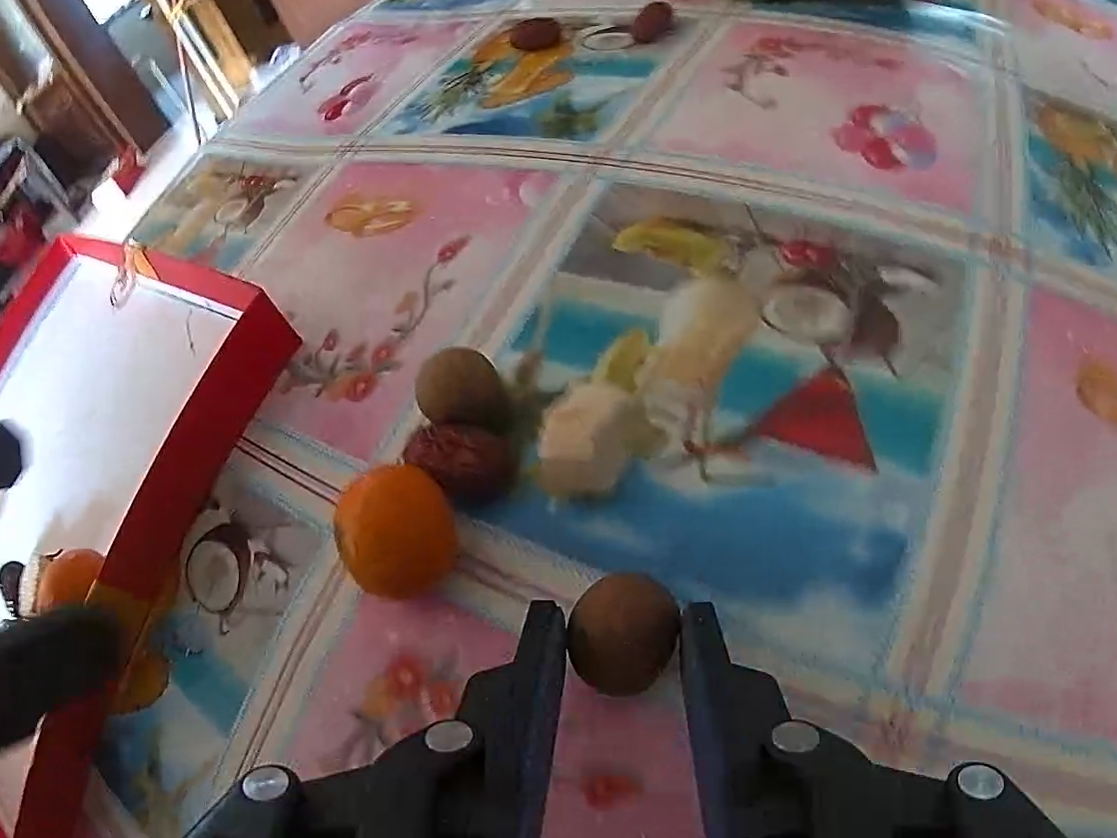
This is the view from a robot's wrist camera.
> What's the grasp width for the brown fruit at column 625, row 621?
2.2 centimetres
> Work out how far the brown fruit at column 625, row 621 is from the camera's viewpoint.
11.5 centimetres
